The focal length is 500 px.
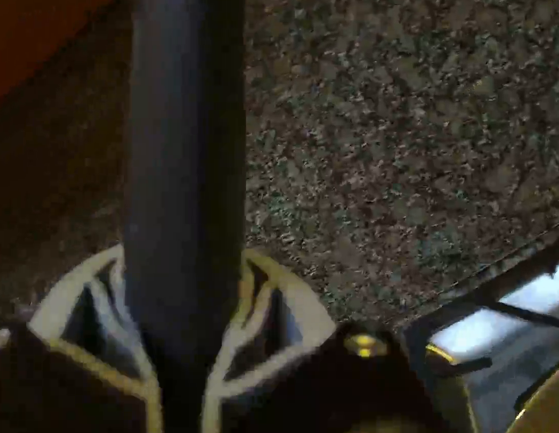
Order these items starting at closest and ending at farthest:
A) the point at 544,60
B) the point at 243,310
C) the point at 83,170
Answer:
the point at 243,310 < the point at 544,60 < the point at 83,170

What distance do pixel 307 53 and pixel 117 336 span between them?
0.43 meters

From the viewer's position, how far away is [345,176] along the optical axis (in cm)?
52.6

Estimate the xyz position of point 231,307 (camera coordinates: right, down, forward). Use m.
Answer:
(-0.008, 0.017, 0.093)

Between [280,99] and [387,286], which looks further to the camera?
[387,286]

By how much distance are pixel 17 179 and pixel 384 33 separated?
0.45 metres

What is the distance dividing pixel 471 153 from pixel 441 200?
0.06 m

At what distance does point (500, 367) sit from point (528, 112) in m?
0.23

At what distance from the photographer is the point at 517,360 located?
1.390ft

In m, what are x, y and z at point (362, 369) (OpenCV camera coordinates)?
(0.013, 0.023, 0.081)

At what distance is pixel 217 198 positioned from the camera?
84 mm

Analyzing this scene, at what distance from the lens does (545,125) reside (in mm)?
493

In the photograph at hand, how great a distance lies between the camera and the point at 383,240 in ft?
1.81

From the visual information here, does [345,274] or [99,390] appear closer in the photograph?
[99,390]

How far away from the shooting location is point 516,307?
0.46m

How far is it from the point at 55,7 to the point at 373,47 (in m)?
0.30

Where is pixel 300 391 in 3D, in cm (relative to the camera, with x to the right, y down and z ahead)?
(0.3, 2.5, 7.7)

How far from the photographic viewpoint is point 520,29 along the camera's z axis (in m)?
0.46

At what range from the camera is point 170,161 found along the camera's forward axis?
80mm

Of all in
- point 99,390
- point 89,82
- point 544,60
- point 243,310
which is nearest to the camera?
point 99,390

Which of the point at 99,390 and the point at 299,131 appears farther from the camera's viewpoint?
the point at 299,131

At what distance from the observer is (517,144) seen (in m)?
0.50
